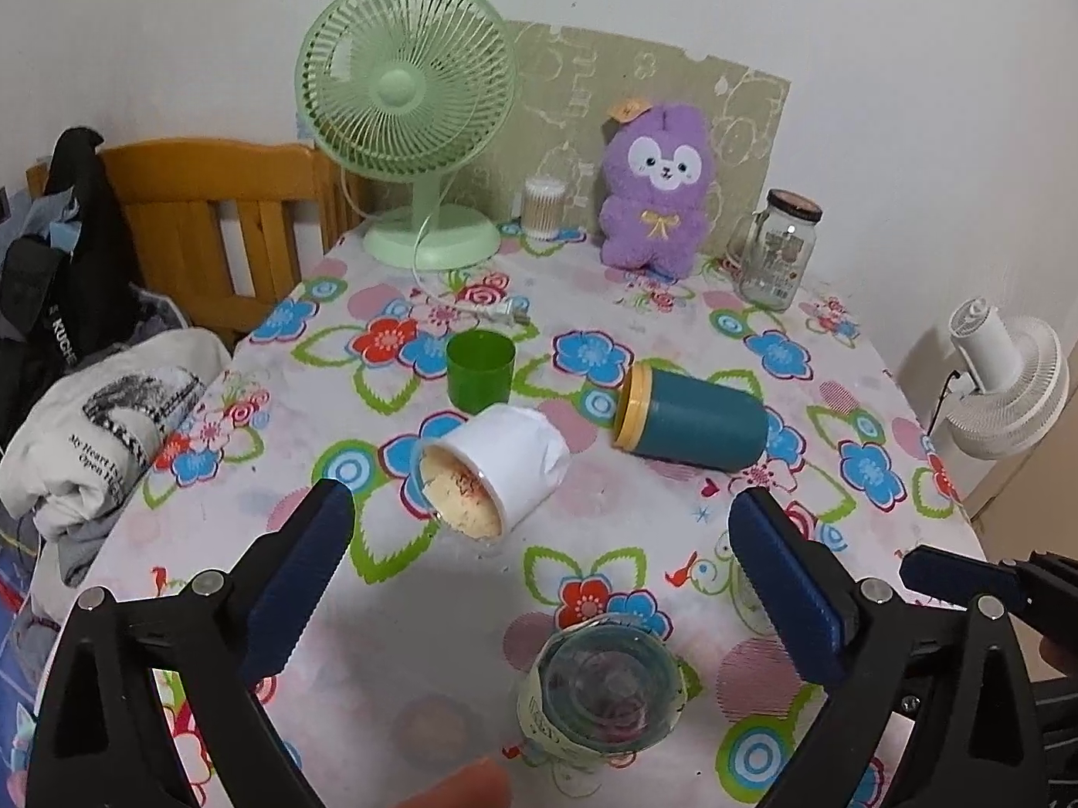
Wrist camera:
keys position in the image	Not in this picture.
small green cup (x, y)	(480, 370)
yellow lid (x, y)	(638, 410)
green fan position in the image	(411, 121)
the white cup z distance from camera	0.236 m.
